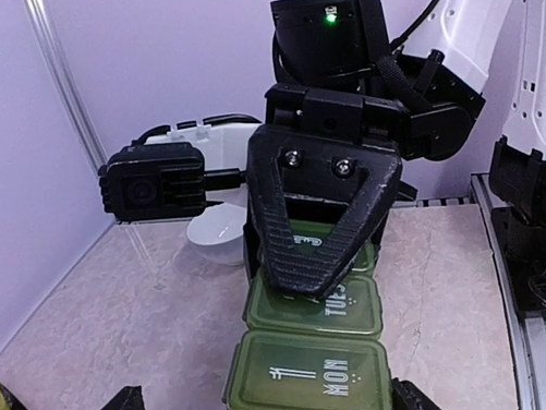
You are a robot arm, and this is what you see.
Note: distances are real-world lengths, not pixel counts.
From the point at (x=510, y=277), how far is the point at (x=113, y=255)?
63.9 cm
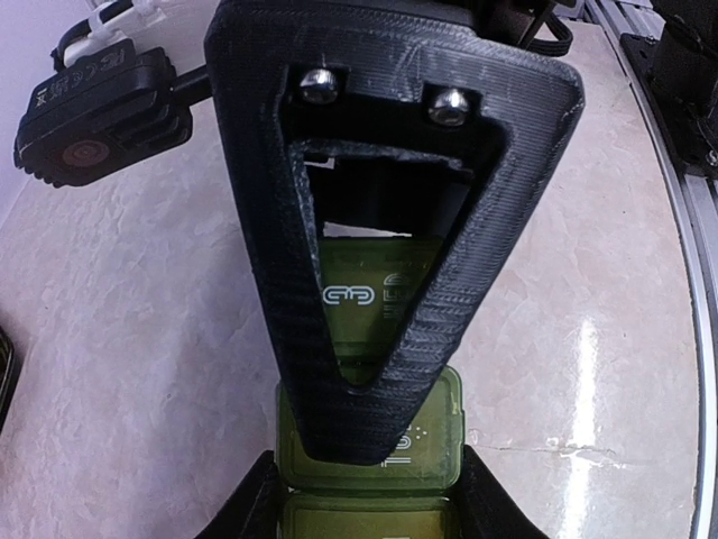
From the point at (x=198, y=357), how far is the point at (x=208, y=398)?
2.8 cm
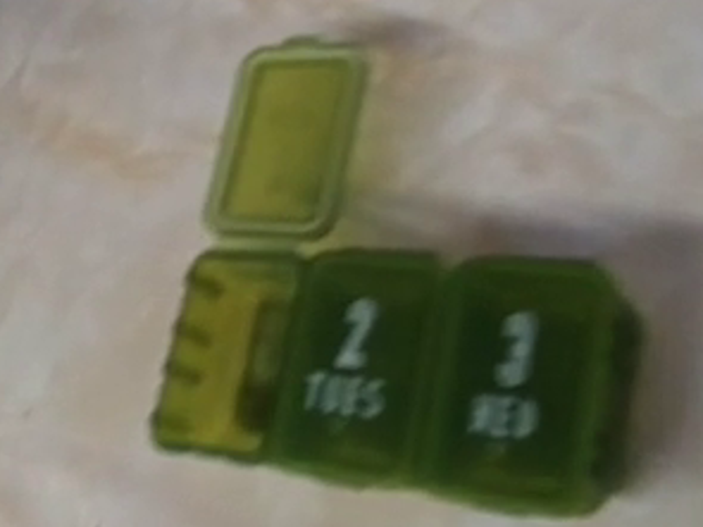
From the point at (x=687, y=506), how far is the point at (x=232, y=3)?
15.9 cm
